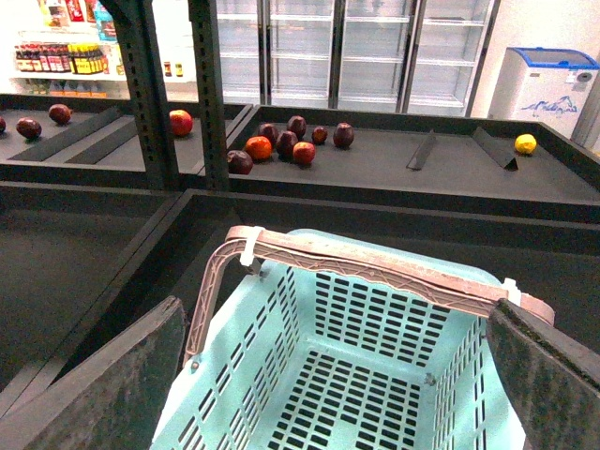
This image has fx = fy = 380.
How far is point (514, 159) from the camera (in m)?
1.27
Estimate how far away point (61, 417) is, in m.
0.06
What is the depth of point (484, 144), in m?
1.47
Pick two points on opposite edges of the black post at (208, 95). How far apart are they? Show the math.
True size ≈ 5.0 cm
Opposite edges: (199, 96), (222, 94)
Size in the image = √((222 − 199)² + (96 − 94)²) = 23 px
